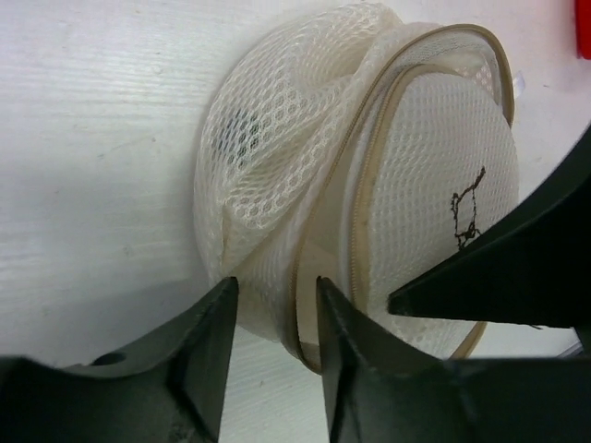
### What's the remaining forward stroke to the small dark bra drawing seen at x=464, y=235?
1.3 inches from the fingertips.

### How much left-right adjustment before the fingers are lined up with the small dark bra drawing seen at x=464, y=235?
About 3.5 inches to the right.

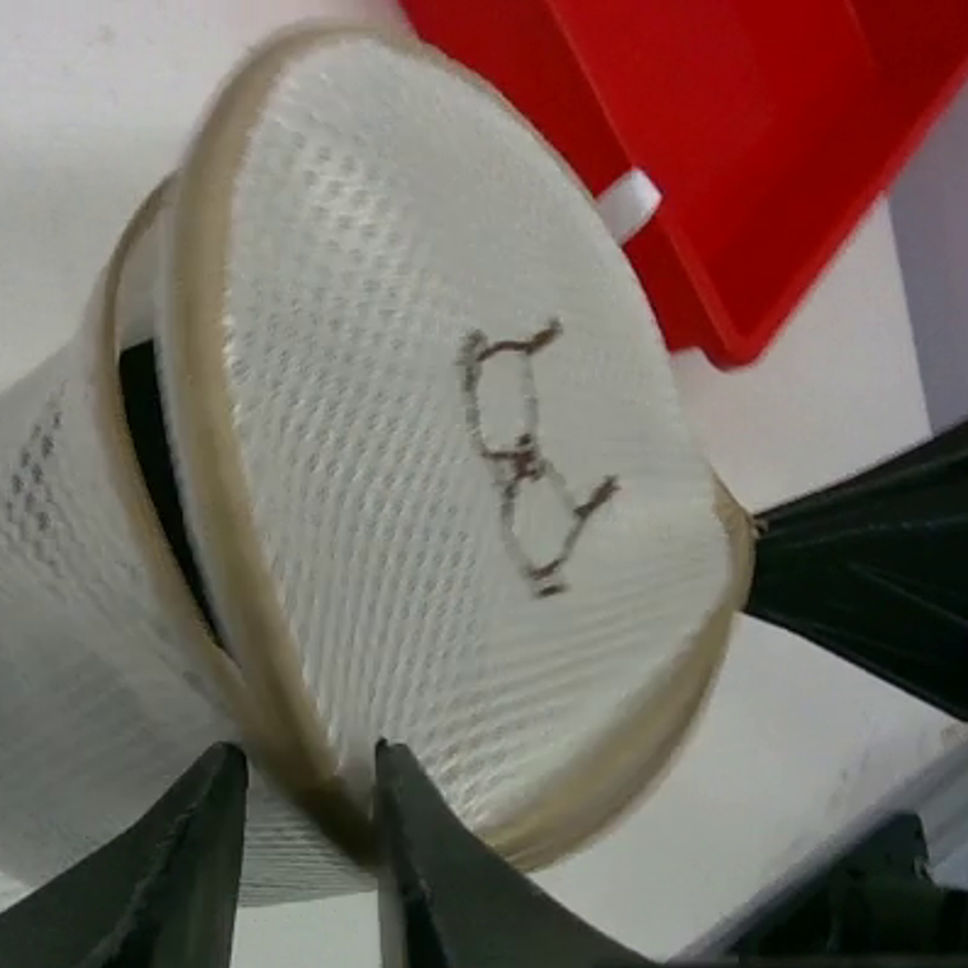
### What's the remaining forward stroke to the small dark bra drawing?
2.2 inches from the fingertips.

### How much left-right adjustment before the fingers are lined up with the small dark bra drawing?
About 1.4 inches to the right.

